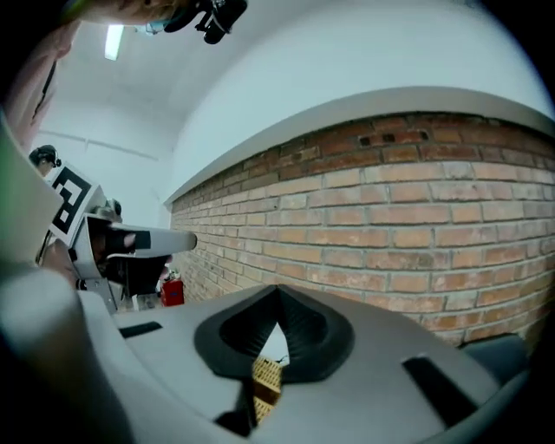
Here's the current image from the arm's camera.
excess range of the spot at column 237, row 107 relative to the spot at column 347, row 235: 177mm.
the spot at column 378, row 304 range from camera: 263mm.
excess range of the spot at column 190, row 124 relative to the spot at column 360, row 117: 900mm.
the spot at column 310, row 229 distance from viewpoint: 410mm.
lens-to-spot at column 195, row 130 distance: 938mm.
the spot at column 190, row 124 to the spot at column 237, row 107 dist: 1232mm.
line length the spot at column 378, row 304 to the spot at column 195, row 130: 1613mm.
